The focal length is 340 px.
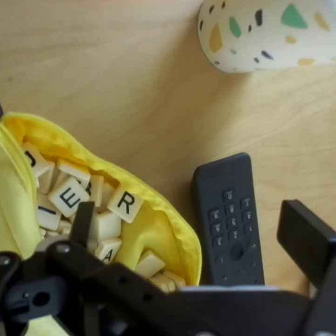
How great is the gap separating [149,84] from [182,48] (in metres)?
0.036

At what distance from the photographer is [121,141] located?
225 mm

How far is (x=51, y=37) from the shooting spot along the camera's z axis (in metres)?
0.198

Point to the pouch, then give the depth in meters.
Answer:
(8, 210), 0.152 meters

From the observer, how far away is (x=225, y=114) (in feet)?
0.857

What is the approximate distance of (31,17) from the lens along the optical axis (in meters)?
0.192

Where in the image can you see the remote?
[230, 219]

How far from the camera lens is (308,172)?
0.305 metres

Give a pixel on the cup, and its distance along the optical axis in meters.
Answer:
[258,33], 0.191 meters

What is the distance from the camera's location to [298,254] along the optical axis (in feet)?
0.492

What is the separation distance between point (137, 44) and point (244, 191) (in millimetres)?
123

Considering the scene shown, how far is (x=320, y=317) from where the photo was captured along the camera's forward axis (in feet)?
0.259

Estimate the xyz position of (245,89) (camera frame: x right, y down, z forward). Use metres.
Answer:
(0.057, -0.059, 0.267)

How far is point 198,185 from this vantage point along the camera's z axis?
226 millimetres

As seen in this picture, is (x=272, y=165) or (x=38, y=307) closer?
(x=38, y=307)

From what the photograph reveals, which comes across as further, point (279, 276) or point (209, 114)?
point (279, 276)

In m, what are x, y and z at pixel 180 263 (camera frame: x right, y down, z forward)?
(0.008, 0.065, 0.235)

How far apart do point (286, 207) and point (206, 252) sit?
0.091 meters

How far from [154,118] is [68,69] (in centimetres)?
6.6

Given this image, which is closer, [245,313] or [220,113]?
[245,313]
